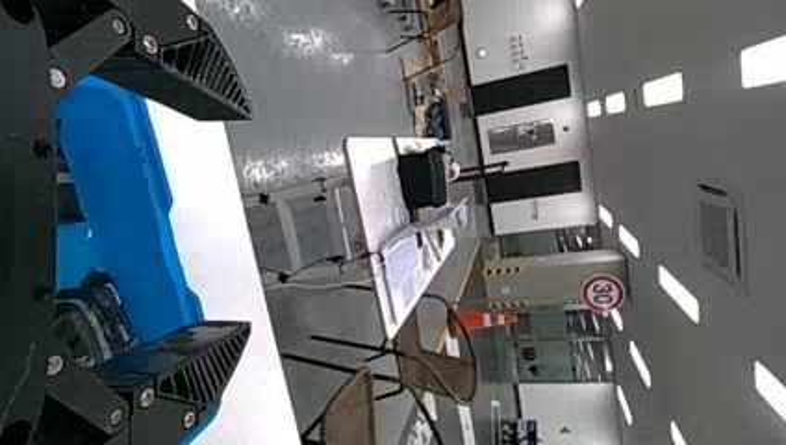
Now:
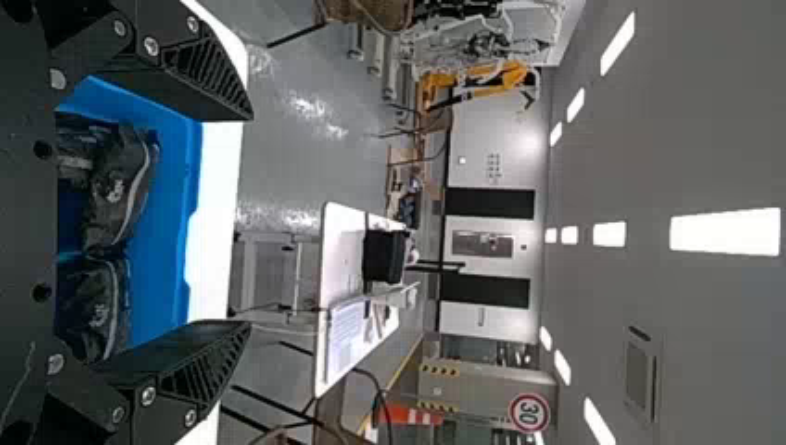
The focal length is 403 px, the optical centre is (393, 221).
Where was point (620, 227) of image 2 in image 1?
[674, 79]
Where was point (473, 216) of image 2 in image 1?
[505, 109]
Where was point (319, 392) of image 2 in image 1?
[391, 333]
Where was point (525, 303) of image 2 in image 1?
[578, 185]
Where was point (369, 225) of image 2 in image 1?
[400, 150]
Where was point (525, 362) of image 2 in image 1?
[588, 243]
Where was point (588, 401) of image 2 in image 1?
[662, 268]
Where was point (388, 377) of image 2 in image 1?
[455, 289]
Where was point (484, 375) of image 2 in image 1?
[549, 265]
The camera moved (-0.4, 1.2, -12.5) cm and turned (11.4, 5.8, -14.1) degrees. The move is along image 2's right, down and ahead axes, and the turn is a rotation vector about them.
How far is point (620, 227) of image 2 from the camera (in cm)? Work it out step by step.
Match in image 1: (674, 79)
Lens distortion: small
With the camera's turn undone = (674, 79) rotated by (-11.4, -5.8, 14.1) degrees = (624, 230)
Disparity in x = 624 - 620 = 4 px, too small to triangulate
Depth ≈ 471.6 cm
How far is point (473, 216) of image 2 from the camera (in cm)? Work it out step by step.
Match in image 1: (505, 109)
Lens distortion: small
With the camera's turn undone = (505, 109) rotated by (-11.4, -5.8, 14.1) degrees = (473, 217)
Disparity in y = 217 - 216 = 1 px, too small to triangulate
Depth ≈ 1032.2 cm
